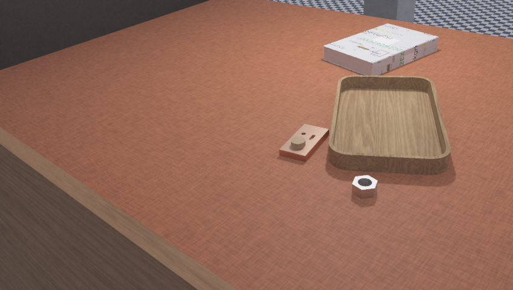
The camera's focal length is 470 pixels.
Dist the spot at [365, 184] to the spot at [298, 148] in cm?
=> 13.3
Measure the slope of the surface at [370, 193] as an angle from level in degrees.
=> 90
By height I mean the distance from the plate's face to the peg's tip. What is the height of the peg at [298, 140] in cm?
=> 0.9
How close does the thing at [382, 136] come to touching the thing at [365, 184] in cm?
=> 3.3
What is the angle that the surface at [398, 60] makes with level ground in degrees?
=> 90
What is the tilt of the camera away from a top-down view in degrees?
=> 58
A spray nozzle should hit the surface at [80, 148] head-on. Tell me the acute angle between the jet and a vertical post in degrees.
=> 0
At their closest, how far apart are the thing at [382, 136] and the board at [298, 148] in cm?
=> 0.5
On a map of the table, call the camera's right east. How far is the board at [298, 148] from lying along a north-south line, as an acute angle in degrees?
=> 34
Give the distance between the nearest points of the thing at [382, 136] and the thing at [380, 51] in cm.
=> 5.3
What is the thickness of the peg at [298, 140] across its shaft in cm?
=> 2.4
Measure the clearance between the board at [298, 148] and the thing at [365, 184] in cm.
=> 9.7
